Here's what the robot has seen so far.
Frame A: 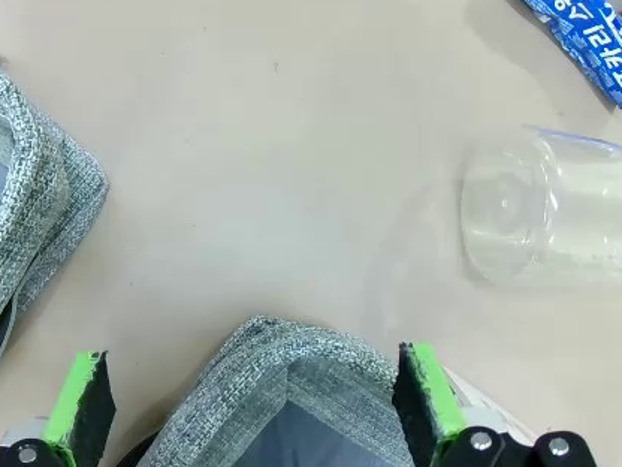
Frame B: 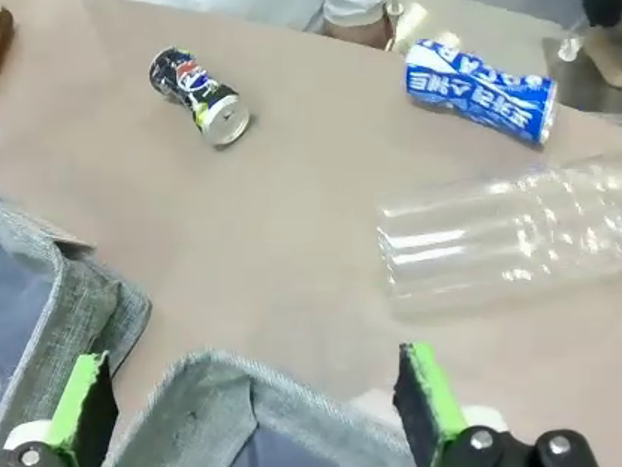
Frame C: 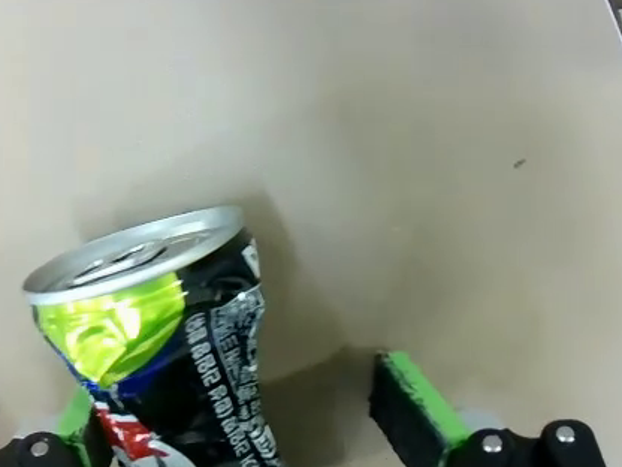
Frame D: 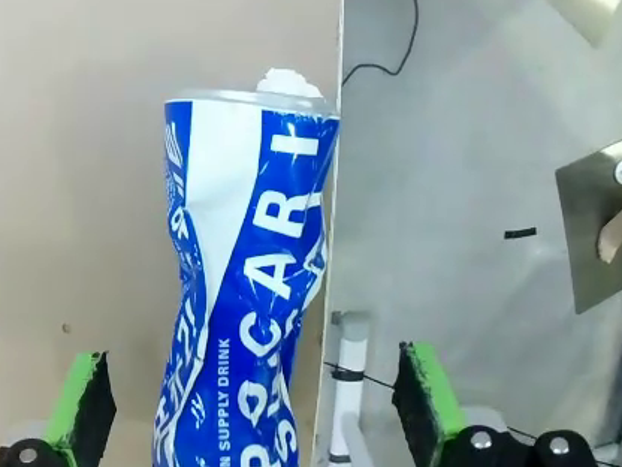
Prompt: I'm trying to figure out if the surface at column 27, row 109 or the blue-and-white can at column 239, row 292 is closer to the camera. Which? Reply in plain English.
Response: The blue-and-white can at column 239, row 292 is nearer the lens.

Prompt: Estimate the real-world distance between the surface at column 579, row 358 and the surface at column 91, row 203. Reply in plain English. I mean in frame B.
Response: The distance is about 44.8 centimeters.

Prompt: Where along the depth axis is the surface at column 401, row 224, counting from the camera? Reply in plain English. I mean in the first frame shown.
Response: I'd say 29.5 centimeters.

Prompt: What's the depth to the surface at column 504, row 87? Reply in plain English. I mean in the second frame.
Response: Close to 39.9 centimeters.

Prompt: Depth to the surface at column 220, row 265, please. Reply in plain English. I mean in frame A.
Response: Somewhere near 26.5 centimeters.

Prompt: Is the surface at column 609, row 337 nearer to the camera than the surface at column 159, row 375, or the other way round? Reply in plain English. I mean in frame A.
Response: I'd say the surface at column 159, row 375.

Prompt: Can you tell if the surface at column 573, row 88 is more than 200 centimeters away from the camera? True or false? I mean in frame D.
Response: False

